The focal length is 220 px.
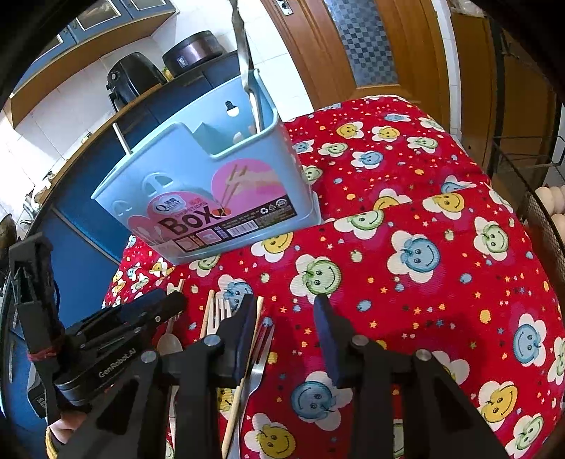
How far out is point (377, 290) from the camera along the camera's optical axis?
0.437 ft

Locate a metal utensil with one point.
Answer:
(241, 39)

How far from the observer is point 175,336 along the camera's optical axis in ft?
0.585

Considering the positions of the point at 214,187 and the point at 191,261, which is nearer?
the point at 214,187

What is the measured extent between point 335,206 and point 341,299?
0.098m

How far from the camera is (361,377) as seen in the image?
0.063m

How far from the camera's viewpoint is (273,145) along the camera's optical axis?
0.130 metres

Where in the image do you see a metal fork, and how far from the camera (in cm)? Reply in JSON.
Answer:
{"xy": [259, 361], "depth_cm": 13.8}

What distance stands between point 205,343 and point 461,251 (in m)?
0.166

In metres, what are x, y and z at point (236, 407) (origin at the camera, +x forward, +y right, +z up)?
(0.122, -0.034, -0.117)

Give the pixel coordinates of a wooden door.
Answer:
(360, 46)

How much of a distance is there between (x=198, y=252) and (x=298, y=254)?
10.9 centimetres

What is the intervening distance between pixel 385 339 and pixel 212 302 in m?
0.141

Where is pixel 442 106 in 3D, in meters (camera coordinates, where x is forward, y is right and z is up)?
(0.804, 0.924, 0.806)

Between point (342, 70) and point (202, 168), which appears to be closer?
point (202, 168)

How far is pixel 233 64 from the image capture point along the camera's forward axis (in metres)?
0.876

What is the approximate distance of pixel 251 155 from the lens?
132 mm

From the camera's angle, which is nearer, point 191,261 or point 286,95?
point 191,261

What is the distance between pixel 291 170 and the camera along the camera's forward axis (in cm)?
15.0

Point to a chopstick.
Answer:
[119, 138]

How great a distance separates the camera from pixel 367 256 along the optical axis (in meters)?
0.146
